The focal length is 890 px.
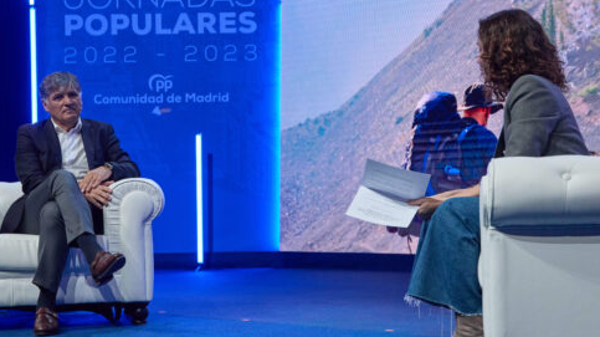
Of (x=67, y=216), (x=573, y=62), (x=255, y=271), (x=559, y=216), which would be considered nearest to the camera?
(x=559, y=216)

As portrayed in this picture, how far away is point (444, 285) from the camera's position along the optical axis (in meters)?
2.40

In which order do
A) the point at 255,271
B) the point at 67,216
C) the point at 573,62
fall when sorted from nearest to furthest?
the point at 67,216 < the point at 573,62 < the point at 255,271

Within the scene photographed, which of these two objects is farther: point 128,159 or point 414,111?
point 414,111

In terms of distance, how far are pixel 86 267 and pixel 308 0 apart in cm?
304

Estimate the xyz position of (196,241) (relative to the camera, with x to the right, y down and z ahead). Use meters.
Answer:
(-0.73, 0.52, 6.28)

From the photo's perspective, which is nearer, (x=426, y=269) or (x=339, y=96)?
(x=426, y=269)

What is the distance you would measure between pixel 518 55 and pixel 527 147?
0.92ft

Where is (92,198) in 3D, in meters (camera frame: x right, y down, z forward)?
(-0.83, 0.12, 3.54)

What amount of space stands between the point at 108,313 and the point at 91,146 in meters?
0.72

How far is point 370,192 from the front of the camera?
2580 mm

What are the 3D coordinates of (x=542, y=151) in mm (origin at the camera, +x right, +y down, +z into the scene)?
(626, -45, 2315)

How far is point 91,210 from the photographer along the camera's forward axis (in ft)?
11.7

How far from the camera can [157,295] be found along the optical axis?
4.56m

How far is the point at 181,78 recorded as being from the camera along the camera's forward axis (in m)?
6.18

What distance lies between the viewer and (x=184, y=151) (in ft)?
20.4

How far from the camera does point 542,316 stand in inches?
85.0

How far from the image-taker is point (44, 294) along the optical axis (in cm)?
333

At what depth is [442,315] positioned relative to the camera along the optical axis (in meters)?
3.65

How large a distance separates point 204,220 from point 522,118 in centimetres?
414

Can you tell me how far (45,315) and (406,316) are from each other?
1430 millimetres

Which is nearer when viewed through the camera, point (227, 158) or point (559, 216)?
point (559, 216)

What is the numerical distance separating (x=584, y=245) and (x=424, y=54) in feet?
11.4
